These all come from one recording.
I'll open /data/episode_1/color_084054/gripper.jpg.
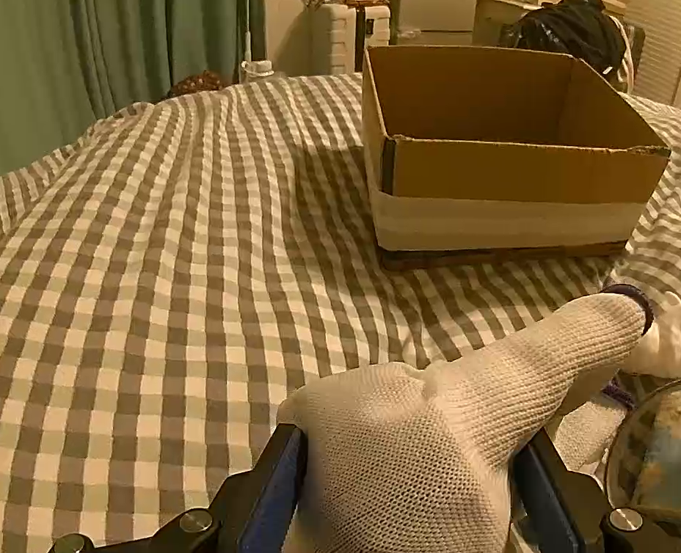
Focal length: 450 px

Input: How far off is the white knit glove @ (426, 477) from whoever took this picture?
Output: 3 inches
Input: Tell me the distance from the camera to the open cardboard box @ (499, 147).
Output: 10 inches
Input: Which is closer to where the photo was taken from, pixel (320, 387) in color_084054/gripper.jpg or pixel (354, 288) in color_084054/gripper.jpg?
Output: pixel (320, 387) in color_084054/gripper.jpg
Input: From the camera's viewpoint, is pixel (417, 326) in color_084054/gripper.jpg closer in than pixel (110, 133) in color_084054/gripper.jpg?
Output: yes
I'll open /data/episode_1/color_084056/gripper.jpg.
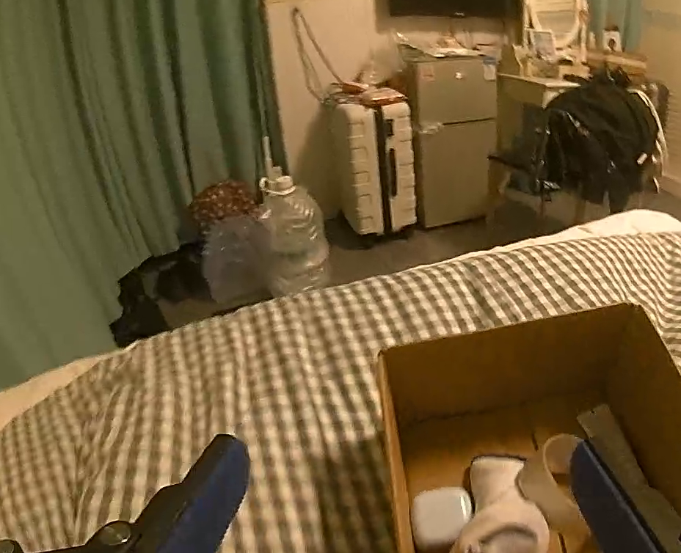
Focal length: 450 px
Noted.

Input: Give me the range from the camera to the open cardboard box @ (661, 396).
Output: 10 inches
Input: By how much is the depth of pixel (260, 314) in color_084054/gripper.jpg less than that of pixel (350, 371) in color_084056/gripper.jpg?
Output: 8 inches
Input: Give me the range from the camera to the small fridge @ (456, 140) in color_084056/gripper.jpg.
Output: 73 inches
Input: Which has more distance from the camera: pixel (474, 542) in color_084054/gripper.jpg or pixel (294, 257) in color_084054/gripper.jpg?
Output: pixel (294, 257) in color_084054/gripper.jpg
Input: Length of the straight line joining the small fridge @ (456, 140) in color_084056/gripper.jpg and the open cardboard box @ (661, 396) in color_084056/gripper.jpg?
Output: 69 inches
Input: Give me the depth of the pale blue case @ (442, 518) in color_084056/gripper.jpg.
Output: 11 inches
